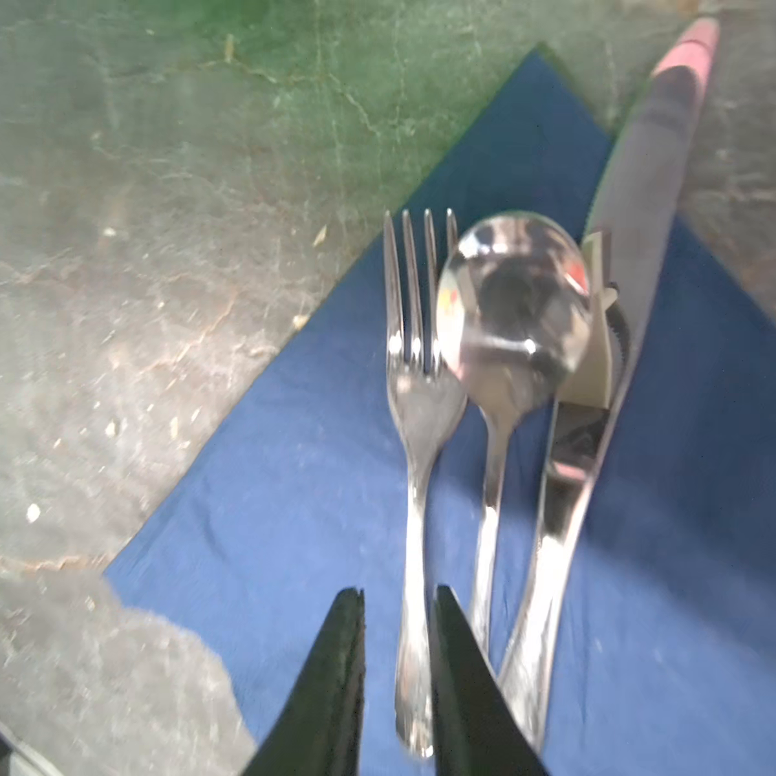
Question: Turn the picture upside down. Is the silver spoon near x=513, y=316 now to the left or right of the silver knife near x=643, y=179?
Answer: Right.

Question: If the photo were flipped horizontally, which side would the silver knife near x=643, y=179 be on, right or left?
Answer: Left.

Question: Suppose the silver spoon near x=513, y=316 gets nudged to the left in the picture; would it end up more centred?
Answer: Yes.

